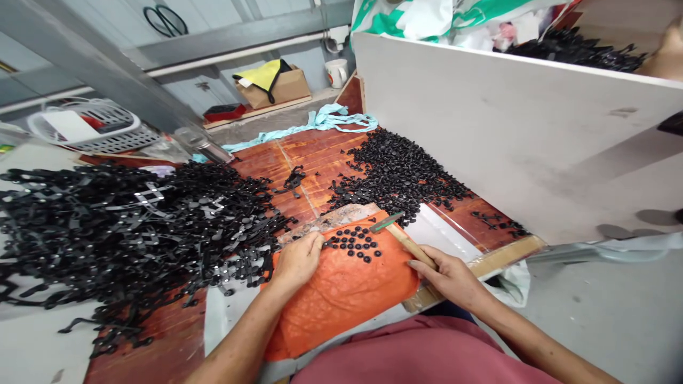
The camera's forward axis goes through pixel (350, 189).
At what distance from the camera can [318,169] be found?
54.6cm

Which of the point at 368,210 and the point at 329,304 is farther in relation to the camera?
the point at 368,210

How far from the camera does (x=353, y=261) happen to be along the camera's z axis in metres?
0.337

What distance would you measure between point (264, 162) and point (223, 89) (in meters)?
0.361

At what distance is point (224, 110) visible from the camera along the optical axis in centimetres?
56.1

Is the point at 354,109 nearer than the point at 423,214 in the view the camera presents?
No

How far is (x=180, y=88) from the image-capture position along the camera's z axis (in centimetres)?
50.6

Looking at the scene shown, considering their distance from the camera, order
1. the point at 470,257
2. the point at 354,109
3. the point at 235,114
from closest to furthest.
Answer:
the point at 470,257, the point at 235,114, the point at 354,109

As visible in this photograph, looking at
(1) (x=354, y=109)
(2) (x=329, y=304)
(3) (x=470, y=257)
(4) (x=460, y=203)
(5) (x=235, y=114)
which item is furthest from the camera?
(1) (x=354, y=109)

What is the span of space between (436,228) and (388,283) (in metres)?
0.183

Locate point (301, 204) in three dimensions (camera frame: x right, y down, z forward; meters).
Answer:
(-0.139, 0.055, 0.473)

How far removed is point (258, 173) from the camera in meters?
0.578

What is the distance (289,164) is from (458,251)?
56.7cm

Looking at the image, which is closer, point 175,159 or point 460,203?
point 460,203

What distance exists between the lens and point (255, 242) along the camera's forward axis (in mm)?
383

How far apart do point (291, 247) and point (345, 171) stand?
0.322m

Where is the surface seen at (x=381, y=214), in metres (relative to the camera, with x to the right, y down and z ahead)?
(0.073, 0.075, 0.391)

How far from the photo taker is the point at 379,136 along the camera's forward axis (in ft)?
1.925

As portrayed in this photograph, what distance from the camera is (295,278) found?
0.262 meters

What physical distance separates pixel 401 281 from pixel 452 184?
328mm

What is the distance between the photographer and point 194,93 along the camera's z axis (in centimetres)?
53.9

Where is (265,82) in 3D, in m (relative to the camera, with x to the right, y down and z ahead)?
(-0.267, -0.448, 0.526)

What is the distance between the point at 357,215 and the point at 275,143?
0.524 metres
